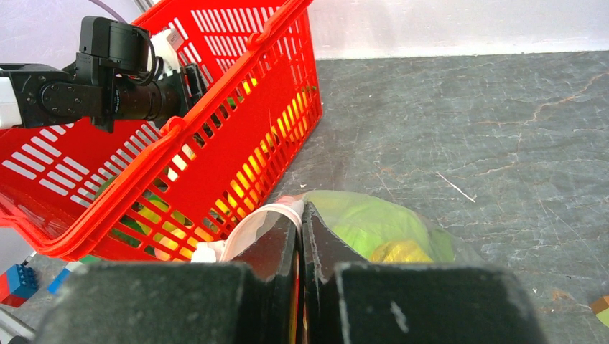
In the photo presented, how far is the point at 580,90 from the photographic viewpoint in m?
0.48

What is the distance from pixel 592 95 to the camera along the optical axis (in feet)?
1.53

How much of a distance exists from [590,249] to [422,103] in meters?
0.32

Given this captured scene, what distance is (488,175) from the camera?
0.43 meters

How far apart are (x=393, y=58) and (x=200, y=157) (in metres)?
0.49

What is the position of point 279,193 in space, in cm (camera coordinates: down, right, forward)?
(3.5, -3.9, 52.2)

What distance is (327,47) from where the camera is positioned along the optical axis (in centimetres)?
72.5

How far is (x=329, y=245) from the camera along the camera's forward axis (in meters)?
0.09

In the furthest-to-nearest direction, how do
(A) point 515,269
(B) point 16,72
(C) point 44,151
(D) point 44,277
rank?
1. (D) point 44,277
2. (C) point 44,151
3. (A) point 515,269
4. (B) point 16,72

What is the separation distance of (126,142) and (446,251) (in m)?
0.55

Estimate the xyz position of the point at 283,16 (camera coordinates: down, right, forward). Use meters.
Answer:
(-0.198, -0.025, 0.389)

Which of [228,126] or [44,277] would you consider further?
[44,277]

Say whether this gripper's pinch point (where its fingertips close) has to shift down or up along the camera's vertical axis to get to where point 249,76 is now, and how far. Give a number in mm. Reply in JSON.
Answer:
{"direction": "up", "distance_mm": 134}

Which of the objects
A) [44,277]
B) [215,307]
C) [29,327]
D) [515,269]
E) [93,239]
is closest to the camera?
[215,307]

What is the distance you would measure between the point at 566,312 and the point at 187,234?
41.9cm

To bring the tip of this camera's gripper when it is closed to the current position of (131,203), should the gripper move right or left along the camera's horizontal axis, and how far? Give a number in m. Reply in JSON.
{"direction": "left", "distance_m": 0.153}

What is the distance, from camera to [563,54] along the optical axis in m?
0.53

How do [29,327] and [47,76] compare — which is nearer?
[47,76]

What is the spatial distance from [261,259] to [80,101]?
0.36 metres

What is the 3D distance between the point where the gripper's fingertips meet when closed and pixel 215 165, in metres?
0.25

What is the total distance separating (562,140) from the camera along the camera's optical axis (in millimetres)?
434

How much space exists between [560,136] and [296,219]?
496 millimetres

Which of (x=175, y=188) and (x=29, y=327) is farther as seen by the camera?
(x=29, y=327)

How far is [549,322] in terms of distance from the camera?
0.32 m

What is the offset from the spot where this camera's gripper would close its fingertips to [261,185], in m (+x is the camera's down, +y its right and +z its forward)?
(0.002, -0.062, 0.324)

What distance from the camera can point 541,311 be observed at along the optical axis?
32.6cm

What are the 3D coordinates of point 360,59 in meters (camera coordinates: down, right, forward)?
(-0.252, 0.127, 0.688)
